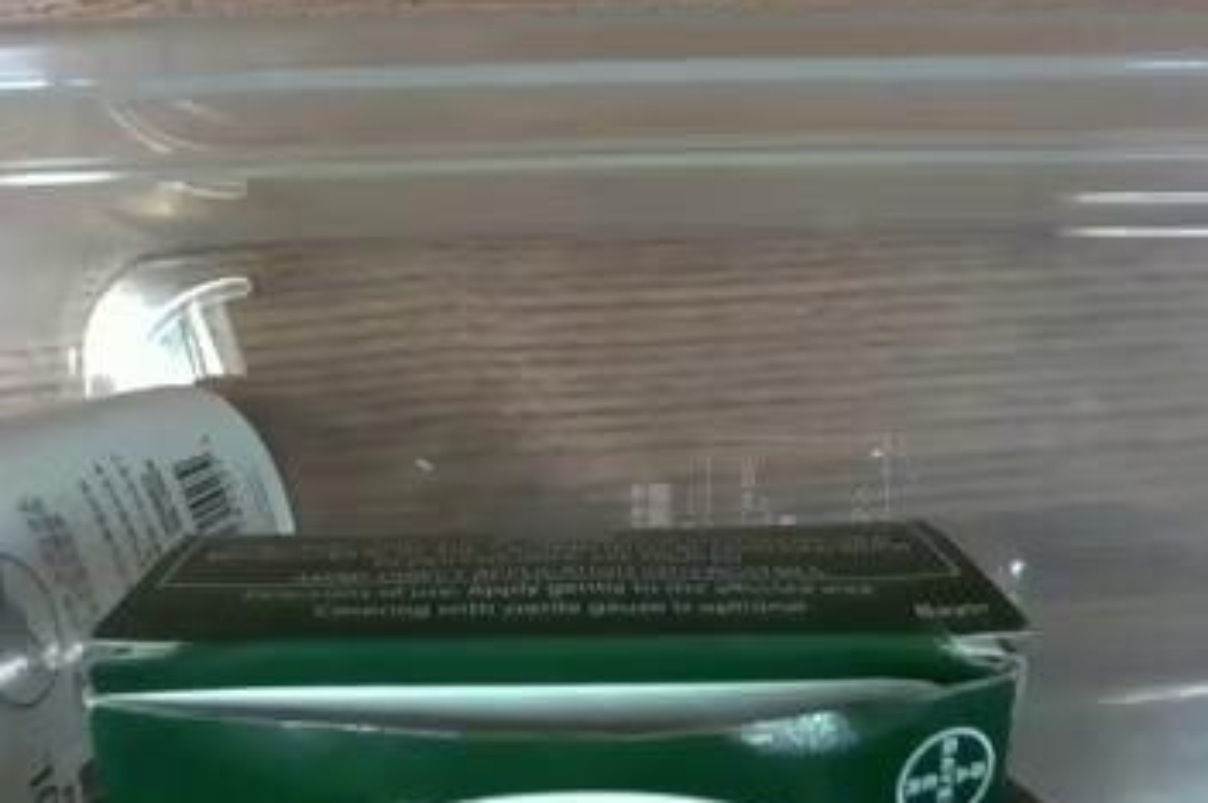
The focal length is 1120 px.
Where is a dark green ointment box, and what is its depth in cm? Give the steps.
Position in the image: (550, 787)
Opposite edges: (101, 778), (1000, 778)
Size in the image = 1000 - 101 = 899 px
True size ~ 5.9 cm
Depth = focal length * true size / size in the image = 1120 * 5.9 / 899 = 7.4 cm
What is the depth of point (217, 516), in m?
0.146
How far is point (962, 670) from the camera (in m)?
0.071
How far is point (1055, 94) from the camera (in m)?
0.174
